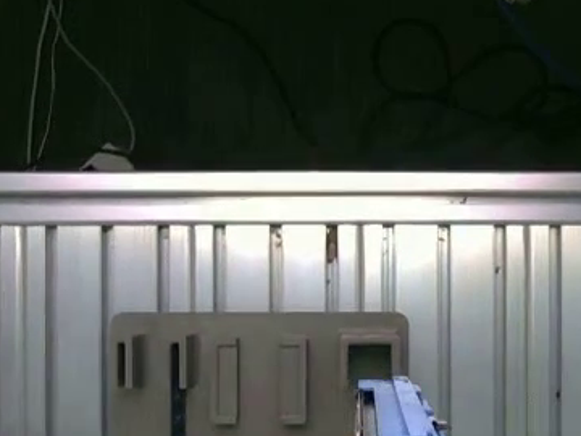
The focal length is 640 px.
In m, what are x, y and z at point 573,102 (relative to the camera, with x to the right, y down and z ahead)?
(0.563, -0.231, 1.244)

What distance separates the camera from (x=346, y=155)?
1.286 m

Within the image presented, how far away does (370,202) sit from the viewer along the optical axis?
0.455 metres

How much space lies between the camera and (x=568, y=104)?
1245 millimetres

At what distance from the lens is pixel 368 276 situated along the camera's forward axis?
0.449 metres

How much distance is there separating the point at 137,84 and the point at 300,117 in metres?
0.332

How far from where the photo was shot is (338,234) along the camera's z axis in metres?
0.455

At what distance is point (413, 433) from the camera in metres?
0.155

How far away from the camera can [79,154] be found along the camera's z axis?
53.11 inches

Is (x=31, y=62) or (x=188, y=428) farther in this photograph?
(x=31, y=62)

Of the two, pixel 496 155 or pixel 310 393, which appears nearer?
pixel 310 393

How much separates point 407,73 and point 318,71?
0.577 ft

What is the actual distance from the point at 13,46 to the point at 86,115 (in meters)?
0.204

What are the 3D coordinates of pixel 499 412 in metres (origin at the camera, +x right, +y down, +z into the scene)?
(0.147, 0.137, 0.429)

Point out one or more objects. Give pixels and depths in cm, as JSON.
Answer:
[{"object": "grey holder", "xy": [257, 423], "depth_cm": 43.6}]

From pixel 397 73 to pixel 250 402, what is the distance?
975mm

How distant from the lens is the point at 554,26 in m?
1.263

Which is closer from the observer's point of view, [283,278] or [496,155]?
[283,278]
